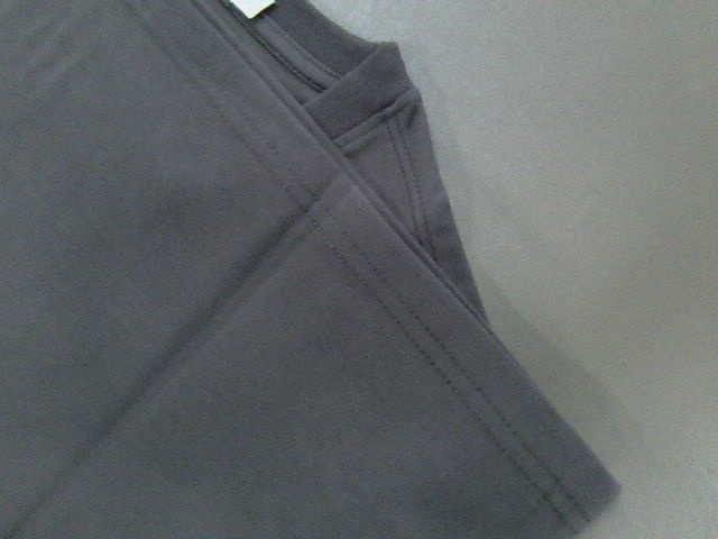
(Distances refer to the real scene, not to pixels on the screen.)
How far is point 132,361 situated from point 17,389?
5.0cm

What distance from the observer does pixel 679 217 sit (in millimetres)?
177

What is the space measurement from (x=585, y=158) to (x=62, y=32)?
8.17 inches

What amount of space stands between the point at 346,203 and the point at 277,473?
0.101 metres

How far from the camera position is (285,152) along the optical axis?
0.193m

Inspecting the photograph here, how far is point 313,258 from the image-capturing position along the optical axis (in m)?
0.190

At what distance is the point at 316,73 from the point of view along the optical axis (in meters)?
0.193

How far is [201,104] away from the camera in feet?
0.651

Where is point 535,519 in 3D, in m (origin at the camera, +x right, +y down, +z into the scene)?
(0.060, 0.086, 0.177)

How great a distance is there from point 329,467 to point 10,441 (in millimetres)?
126

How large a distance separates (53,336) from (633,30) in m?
0.242

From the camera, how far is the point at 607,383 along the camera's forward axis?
0.177 meters

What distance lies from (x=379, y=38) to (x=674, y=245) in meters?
0.128

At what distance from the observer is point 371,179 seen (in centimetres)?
18.9

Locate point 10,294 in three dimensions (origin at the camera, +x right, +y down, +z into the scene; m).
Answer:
(-0.138, 0.011, 0.204)

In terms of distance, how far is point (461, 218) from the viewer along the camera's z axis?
0.609ft

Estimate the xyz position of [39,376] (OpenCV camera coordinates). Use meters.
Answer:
(-0.125, 0.042, 0.201)

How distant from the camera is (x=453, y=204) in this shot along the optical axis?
18.6cm

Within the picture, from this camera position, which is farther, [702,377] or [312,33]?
[312,33]
